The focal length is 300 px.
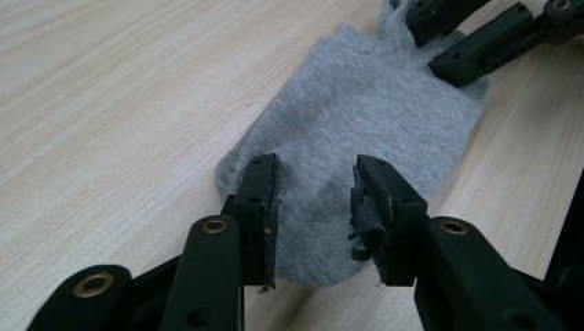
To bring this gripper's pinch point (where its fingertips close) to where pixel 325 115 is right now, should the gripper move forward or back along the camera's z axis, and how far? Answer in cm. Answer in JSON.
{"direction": "forward", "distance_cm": 2.5}

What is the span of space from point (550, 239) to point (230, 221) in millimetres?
141

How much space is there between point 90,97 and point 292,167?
0.337 feet

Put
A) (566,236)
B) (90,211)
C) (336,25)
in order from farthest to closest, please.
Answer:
(336,25) > (566,236) > (90,211)

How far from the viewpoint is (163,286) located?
0.213ft

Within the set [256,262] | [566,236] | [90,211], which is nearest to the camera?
[256,262]

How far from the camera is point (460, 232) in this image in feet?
0.217

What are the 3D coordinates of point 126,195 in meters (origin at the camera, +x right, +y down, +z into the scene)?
(-0.065, 0.012, 0.118)

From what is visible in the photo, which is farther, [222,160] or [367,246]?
[222,160]

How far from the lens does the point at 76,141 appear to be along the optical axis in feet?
0.413

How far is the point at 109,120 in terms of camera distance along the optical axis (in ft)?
0.434

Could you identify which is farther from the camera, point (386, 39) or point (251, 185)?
point (386, 39)

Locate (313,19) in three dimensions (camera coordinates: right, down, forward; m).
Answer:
(0.014, -0.087, 0.178)

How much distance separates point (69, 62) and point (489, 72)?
0.666 feet

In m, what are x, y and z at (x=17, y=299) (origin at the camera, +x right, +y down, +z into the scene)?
(-0.090, 0.044, 0.098)

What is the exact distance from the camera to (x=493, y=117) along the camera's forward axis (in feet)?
0.518

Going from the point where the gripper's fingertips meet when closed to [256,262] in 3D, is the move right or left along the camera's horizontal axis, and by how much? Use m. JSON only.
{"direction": "left", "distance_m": 0.019}

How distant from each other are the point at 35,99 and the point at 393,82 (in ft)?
0.553

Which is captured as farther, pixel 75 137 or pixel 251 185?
pixel 75 137

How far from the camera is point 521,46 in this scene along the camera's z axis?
0.423 feet

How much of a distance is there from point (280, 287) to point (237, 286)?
0.060 metres

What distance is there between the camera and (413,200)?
0.234 feet

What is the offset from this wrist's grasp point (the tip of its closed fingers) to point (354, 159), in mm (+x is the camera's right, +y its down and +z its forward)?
(14, -9, 3)

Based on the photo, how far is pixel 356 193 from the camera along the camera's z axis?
92 millimetres

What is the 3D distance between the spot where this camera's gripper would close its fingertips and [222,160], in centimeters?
4.3

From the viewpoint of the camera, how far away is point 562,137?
0.157 meters

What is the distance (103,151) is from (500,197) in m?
0.177
